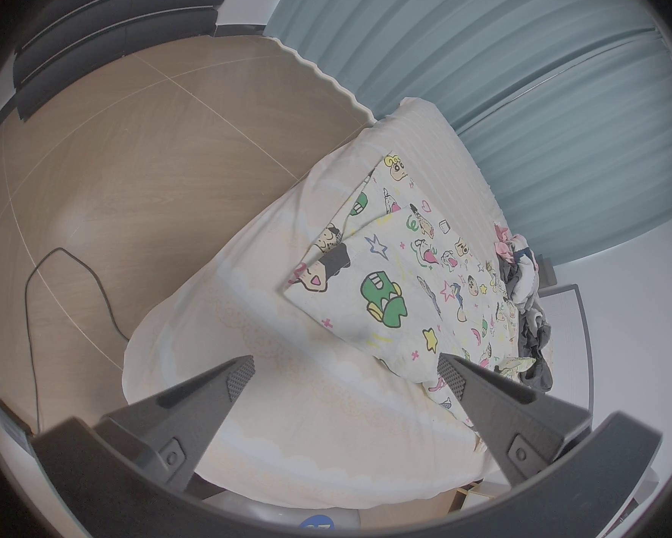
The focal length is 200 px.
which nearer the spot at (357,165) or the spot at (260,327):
The spot at (260,327)
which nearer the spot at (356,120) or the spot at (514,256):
The spot at (514,256)
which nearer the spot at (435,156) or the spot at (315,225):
The spot at (315,225)
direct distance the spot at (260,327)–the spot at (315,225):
3.9 inches
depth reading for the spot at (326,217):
7.4 inches
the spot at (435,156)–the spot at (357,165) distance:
14.3 inches
